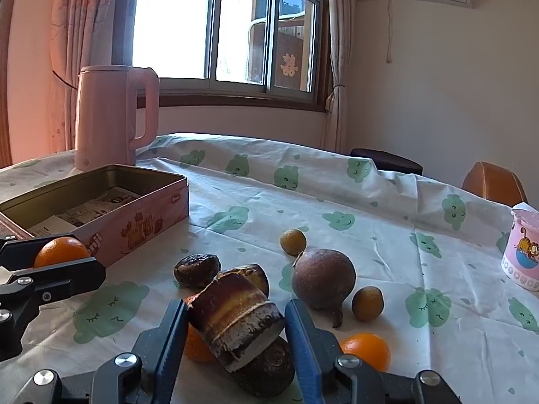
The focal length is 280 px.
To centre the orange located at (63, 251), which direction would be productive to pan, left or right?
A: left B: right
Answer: A: left
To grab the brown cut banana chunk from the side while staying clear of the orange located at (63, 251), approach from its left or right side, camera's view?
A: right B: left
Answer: A: right
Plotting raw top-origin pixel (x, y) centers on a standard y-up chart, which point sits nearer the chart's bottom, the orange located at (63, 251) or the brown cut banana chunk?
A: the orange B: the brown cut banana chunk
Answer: A: the orange
